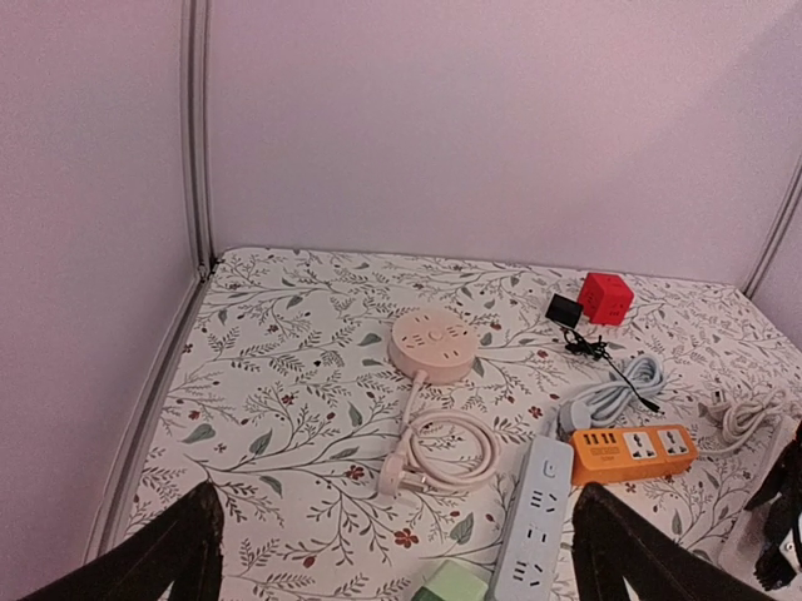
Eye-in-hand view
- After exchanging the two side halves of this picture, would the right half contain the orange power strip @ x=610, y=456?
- No.
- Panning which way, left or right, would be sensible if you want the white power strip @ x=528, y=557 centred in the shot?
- Right.
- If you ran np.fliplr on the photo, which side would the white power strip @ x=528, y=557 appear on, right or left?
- Left.
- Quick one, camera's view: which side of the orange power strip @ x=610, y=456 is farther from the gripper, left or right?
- Right.
